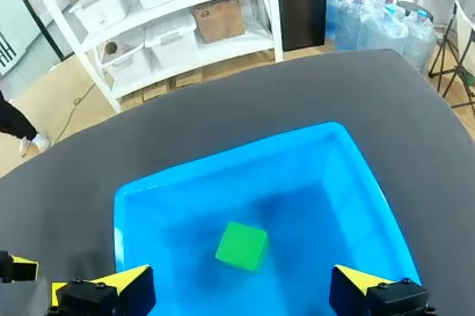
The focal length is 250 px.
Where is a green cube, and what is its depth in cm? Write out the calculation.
Position in the image: (241, 249)
Edge pixels: (221, 239), (263, 253)
Size in pixels = sqrt((263 - 221)**2 + (253 - 239)**2) = 44 px
Real size ~ 3.1 cm
Distance = focal length * real size / size in pixels = 250 * 3.1 / 44 = 17.6 cm
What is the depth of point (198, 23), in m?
1.197
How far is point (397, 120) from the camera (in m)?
0.240
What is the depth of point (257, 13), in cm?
139.6
